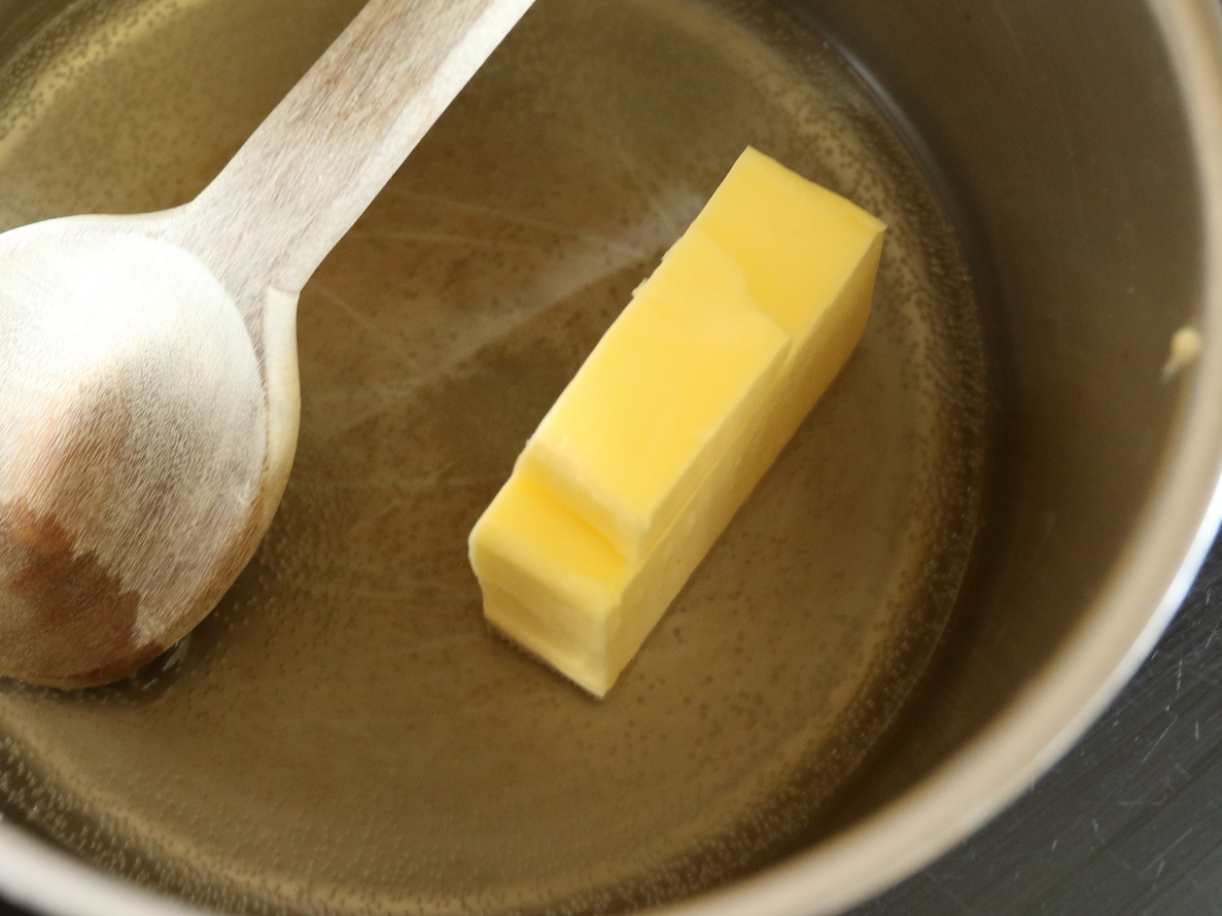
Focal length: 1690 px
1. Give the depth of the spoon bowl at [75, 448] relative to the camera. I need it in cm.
About 21.9 centimeters
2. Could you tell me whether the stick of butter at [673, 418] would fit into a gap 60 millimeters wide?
Yes
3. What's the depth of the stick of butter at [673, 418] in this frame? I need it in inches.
About 8.3 inches
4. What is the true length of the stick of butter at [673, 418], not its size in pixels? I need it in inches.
About 2.8 inches
